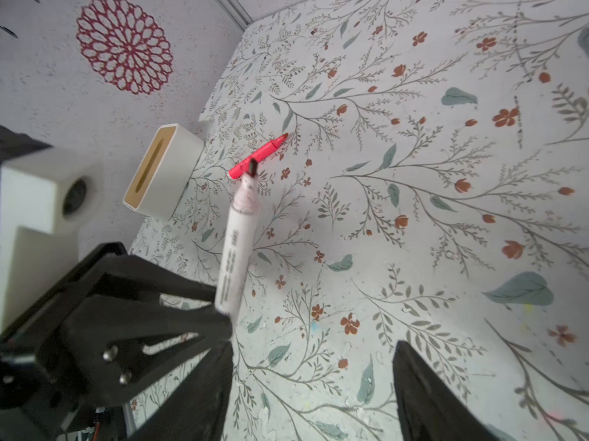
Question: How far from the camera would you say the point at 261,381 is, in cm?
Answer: 25.0 centimetres

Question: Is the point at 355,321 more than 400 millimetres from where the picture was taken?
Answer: no

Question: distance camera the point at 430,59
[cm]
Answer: 24.3 centimetres

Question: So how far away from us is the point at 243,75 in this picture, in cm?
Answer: 53.6 centimetres

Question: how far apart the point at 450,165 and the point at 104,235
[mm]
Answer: 743 millimetres

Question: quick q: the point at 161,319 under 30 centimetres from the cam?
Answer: yes

